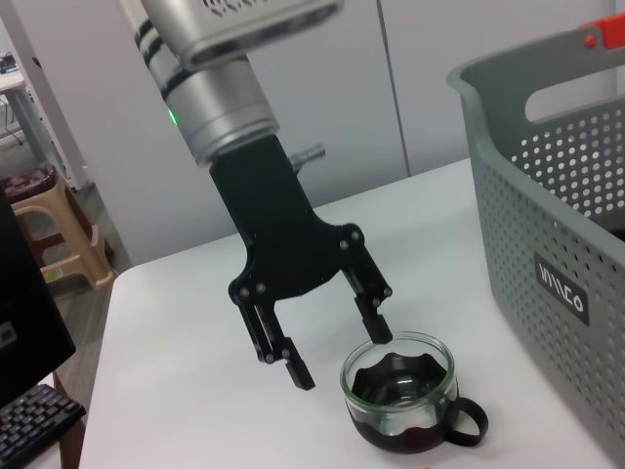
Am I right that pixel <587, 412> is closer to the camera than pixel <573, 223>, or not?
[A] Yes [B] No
[B] No
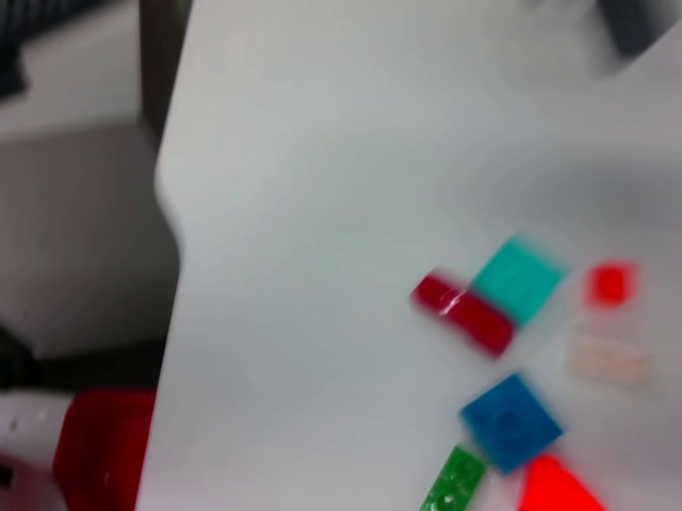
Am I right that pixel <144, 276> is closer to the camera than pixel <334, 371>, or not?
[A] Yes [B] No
[B] No
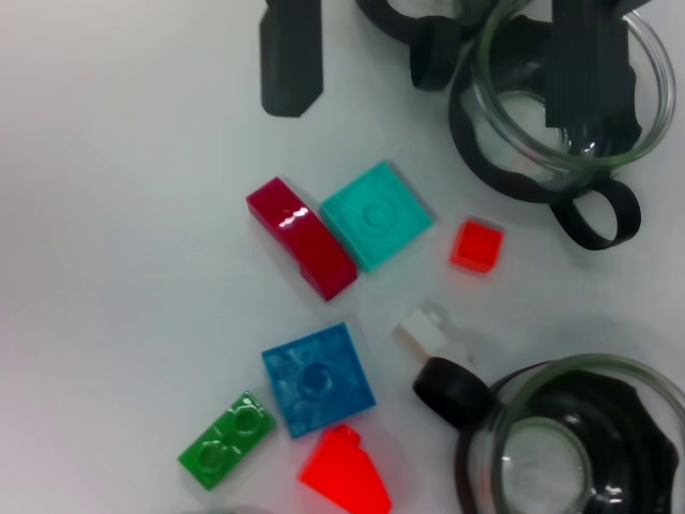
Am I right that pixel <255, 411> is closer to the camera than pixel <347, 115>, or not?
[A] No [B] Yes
[B] Yes
